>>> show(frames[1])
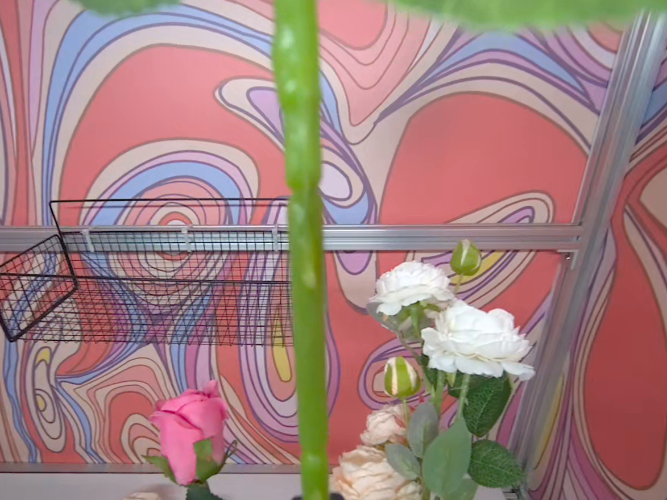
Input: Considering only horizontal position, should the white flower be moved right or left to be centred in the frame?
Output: Left
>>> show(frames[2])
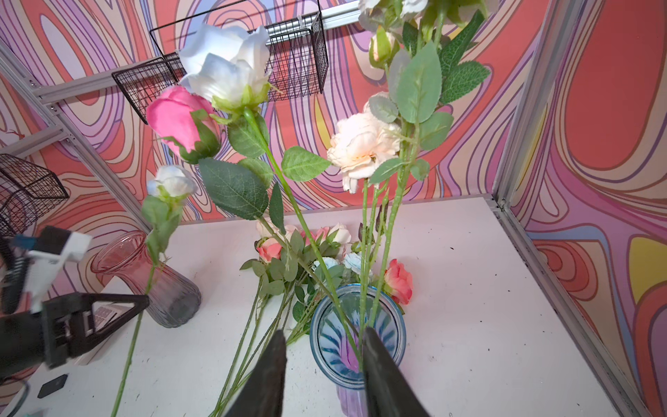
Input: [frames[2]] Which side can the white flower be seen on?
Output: Left
